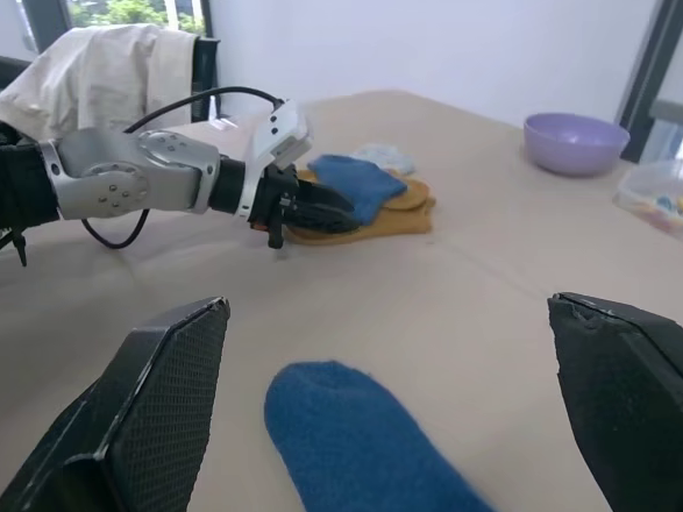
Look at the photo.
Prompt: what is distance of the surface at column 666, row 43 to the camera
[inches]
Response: 27.5 in or so.

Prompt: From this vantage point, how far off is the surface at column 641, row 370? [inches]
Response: It's 2.6 in away.

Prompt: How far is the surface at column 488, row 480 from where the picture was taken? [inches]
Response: 9.3 in.

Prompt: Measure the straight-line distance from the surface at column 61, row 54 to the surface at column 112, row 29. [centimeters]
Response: Looks like 14.1 cm.

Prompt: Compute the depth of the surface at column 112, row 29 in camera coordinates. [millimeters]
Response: 1023 mm from the camera.

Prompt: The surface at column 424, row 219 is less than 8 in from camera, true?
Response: no

